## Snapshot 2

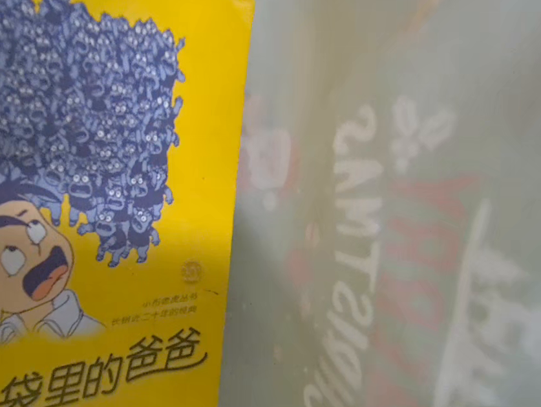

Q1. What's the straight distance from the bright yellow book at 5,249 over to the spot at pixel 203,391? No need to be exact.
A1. 0.10 m.

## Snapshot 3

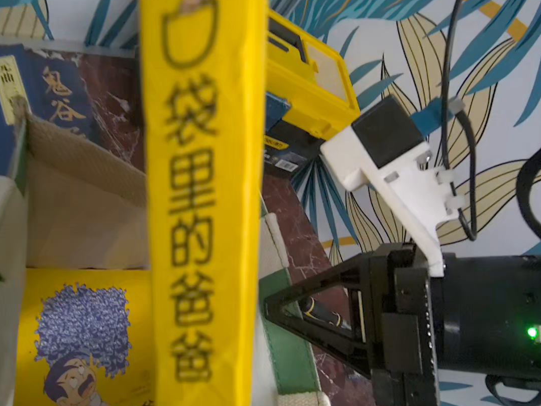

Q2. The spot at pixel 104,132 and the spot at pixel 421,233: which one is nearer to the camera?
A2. The spot at pixel 421,233.

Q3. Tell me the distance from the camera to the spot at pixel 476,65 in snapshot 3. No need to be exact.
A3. 0.58 m.

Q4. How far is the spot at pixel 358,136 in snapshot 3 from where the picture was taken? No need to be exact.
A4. 0.21 m.

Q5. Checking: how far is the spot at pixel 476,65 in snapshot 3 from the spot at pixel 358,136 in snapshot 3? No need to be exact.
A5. 0.46 m.

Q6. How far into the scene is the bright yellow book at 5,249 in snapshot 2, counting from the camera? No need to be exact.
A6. 0.14 m.

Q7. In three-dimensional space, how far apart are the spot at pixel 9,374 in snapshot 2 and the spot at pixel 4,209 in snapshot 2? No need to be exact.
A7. 0.06 m.

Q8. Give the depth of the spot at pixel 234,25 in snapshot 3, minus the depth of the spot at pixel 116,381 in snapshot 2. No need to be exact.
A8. -0.12 m.

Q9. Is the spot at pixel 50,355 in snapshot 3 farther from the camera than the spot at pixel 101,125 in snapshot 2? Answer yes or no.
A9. Yes.

